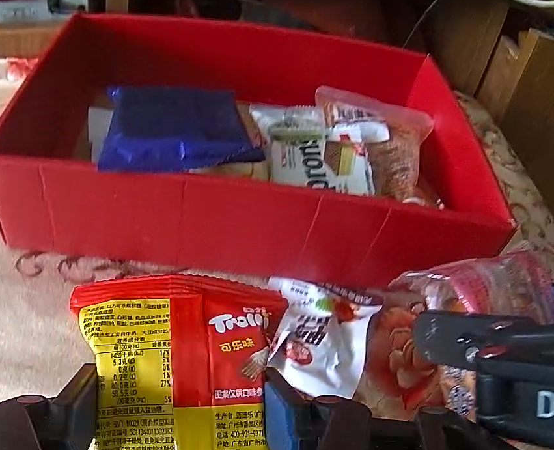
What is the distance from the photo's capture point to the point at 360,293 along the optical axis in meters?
0.281

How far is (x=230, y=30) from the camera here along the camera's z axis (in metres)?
0.347

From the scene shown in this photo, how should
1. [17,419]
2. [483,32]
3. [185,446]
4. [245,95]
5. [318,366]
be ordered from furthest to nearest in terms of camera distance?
[483,32], [245,95], [318,366], [185,446], [17,419]

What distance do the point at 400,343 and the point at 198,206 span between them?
136 mm

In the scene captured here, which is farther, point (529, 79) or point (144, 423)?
point (529, 79)

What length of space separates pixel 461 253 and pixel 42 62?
0.275 m

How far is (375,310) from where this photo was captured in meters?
0.262

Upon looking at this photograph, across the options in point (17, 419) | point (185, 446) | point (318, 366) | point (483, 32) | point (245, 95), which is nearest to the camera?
point (17, 419)

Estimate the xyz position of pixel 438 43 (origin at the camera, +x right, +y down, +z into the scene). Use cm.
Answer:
(22.6, -24.5, 60.5)

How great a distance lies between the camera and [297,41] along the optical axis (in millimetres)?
357

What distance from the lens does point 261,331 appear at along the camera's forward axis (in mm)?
147

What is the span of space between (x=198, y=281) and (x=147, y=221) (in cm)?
9.1

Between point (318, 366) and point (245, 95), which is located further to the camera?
point (245, 95)

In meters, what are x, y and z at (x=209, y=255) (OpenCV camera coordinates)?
(-0.036, 0.016, 0.259)

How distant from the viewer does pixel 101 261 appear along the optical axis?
0.259 metres

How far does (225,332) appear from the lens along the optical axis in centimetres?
14.4

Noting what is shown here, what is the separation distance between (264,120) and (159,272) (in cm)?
14.0

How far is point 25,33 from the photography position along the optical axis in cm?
33.8

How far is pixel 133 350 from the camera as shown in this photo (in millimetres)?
136

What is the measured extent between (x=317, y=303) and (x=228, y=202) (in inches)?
3.21

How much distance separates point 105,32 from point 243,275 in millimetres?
220

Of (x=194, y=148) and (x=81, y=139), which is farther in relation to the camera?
(x=81, y=139)

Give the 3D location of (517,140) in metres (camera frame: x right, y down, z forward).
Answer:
(0.286, -0.101, 0.516)
